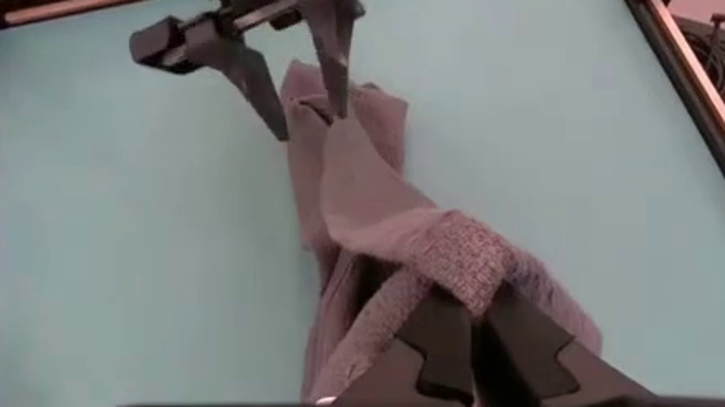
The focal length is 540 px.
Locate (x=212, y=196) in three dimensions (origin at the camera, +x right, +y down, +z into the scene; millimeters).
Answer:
(-150, -8, 555)

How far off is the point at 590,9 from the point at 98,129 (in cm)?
58.1

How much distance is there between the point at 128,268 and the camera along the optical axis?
529mm

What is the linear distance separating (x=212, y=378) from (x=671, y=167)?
492 mm

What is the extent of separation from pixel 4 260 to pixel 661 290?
0.626 metres

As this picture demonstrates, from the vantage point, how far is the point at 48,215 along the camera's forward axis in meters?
0.559

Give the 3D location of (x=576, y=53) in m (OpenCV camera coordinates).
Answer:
(0.248, -0.173, 0.599)

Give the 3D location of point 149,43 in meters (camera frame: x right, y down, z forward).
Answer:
(-0.146, -0.110, 0.381)

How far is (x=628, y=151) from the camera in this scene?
0.541 meters

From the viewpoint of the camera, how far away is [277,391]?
46.7 centimetres

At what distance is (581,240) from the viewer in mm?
502

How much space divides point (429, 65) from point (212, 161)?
259 millimetres

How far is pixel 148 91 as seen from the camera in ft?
2.013

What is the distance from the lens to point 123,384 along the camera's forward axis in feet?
1.591

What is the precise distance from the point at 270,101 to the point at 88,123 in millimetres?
298

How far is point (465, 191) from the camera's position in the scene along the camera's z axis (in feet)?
1.745

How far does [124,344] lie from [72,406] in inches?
2.47

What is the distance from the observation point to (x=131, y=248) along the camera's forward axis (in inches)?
21.15
